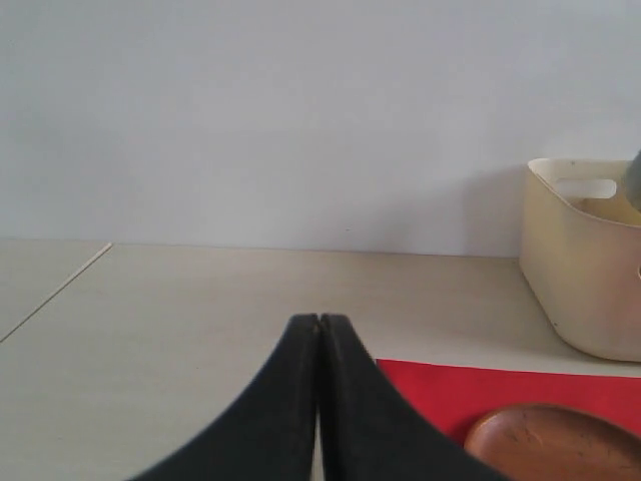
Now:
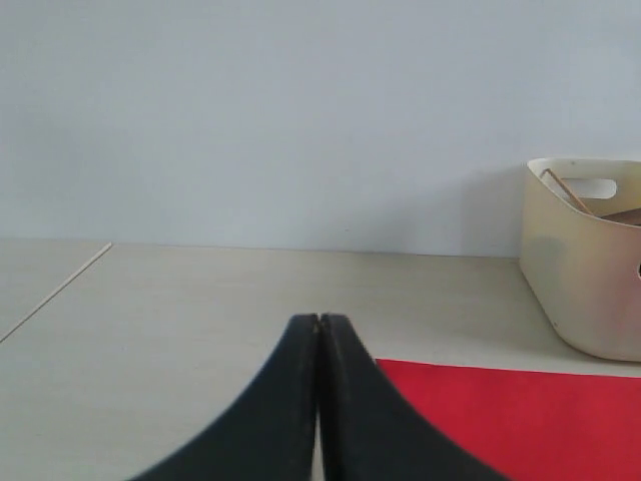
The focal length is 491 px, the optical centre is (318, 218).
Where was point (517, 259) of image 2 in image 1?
[517, 258]
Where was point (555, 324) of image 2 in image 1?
[554, 324]
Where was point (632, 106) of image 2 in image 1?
[632, 106]
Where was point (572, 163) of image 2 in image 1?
[572, 163]
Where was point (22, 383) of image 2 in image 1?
[23, 382]
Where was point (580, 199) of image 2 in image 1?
[580, 199]
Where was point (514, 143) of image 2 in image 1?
[514, 143]
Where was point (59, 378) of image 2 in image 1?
[60, 377]
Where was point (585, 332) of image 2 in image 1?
[584, 332]
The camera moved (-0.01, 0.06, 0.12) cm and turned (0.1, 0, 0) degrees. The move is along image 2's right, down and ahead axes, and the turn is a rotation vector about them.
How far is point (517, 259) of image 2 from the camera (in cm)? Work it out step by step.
In image 1: (517, 258)
Lens distortion: small
With the camera's turn undone = (517, 258) rotated by (-0.1, 0, 0) degrees = (517, 259)
Parallax in x = 517 − 517 = 0 px, too small to triangulate
Depth by eye ≈ 68.1 cm
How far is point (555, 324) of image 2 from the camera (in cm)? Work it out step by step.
In image 1: (554, 324)
Lens distortion: small
With the camera's turn undone = (554, 324) rotated by (-0.1, 0, 0) degrees = (554, 325)
Parallax in x = 554 − 555 = -1 px, too small to triangulate
Depth by eye ≈ 51.0 cm
